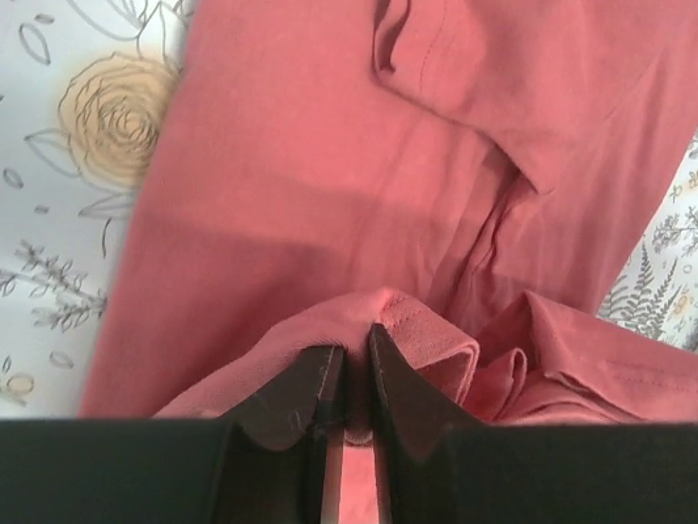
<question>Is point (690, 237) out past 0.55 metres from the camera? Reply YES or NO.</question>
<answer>NO</answer>
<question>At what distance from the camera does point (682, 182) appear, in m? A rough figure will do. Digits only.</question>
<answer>0.29</answer>
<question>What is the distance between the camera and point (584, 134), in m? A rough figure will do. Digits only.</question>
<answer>0.21</answer>
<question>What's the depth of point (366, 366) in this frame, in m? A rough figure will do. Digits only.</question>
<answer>0.13</answer>
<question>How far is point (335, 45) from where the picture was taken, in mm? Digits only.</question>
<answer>172</answer>
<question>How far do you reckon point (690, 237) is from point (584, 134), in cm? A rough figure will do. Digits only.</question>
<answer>17</answer>
